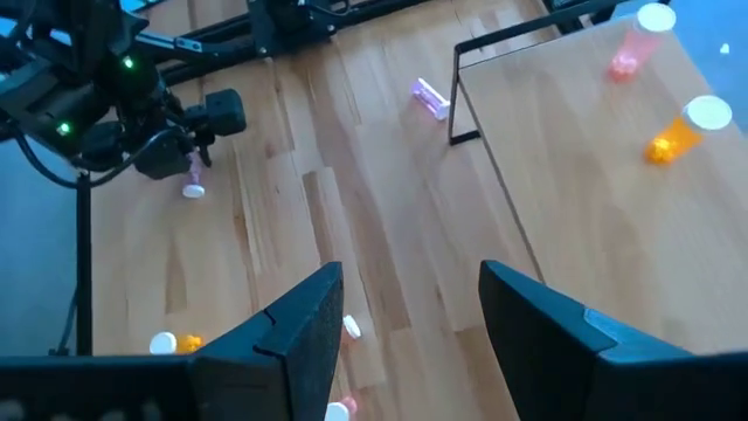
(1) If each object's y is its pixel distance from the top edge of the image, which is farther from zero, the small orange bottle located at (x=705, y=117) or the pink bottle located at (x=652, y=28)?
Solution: The small orange bottle
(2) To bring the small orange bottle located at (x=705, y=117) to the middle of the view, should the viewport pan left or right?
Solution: Right
